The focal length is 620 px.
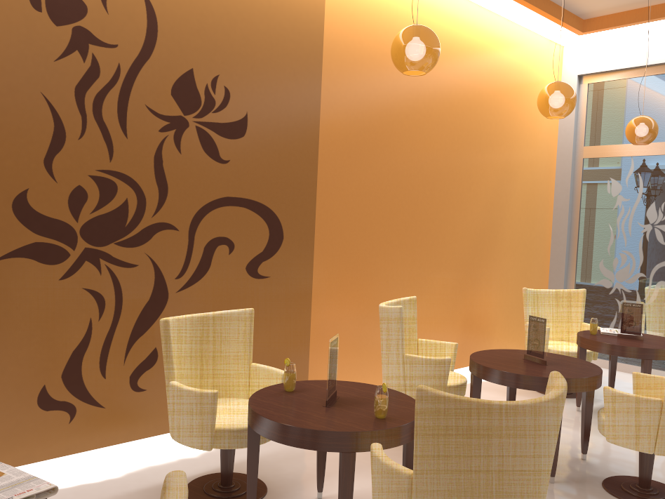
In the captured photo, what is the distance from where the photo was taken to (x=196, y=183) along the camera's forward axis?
167 inches

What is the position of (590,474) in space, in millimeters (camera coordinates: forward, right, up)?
(4137, 1706, -1486)

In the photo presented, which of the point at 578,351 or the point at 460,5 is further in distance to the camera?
the point at 460,5

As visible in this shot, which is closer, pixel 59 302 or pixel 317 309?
pixel 59 302

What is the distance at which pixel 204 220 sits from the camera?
4.31m

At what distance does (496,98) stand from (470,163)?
2.82ft

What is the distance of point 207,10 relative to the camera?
13.8 feet

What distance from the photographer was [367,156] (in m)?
5.41

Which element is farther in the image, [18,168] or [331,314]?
[331,314]

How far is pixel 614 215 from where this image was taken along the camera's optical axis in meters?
7.36

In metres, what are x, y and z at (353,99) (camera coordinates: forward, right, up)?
(5.25, 0.18, 1.26)

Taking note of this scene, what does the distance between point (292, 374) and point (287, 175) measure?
1.96 m

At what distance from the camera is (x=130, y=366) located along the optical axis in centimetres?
400

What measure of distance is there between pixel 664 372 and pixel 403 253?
11.4 feet

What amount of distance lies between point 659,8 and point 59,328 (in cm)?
650

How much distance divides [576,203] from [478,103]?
2.09 m

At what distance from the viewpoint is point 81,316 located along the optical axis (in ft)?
12.3

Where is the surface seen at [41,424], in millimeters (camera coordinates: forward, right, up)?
(3624, -1708, -1030)

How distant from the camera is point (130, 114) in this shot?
12.8 ft

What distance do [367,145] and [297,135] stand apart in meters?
0.80

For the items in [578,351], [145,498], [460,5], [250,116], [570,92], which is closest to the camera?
[145,498]

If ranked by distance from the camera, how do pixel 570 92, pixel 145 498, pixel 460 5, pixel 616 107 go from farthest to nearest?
pixel 616 107 → pixel 460 5 → pixel 570 92 → pixel 145 498

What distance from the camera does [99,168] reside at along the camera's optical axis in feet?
12.4
